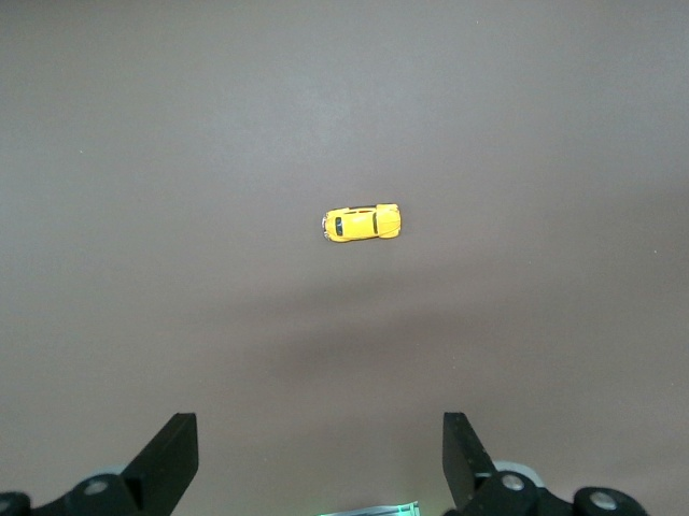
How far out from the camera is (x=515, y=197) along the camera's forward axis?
60.0 cm

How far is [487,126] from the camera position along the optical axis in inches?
22.88

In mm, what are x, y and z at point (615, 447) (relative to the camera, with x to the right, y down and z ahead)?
(438, 304, 677)

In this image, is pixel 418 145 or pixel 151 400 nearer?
pixel 418 145

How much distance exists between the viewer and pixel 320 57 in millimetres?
560

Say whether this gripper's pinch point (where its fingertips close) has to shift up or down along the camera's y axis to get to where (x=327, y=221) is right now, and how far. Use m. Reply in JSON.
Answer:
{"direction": "up", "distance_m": 0.119}

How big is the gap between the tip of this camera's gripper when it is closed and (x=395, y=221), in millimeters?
438

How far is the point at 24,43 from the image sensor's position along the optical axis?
0.55 meters

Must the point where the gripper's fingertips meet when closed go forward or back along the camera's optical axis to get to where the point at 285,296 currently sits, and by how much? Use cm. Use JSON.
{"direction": "forward", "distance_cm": 45.8}

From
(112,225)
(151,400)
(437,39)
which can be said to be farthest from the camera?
(151,400)

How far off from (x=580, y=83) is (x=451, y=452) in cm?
60.5

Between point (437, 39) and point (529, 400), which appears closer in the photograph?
point (437, 39)

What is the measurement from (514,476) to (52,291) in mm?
702

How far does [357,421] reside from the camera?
2.170ft

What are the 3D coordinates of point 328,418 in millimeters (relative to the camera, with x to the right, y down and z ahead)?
(-30, 248, 660)

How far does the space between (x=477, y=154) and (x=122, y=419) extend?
0.68 meters

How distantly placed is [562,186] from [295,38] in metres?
0.43

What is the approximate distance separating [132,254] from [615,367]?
2.485 ft

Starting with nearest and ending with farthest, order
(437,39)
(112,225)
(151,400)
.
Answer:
(437,39)
(112,225)
(151,400)

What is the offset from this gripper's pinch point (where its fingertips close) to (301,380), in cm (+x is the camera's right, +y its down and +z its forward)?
(-6.1, 12.0, 48.3)

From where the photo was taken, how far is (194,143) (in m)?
0.58

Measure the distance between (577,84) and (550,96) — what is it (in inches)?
1.56

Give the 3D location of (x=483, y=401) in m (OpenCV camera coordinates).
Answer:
(0.215, 0.220, 0.658)

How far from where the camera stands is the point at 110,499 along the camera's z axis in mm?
99

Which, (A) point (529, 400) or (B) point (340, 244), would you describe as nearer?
(B) point (340, 244)

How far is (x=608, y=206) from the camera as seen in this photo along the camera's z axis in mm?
604

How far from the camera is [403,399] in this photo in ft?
2.15
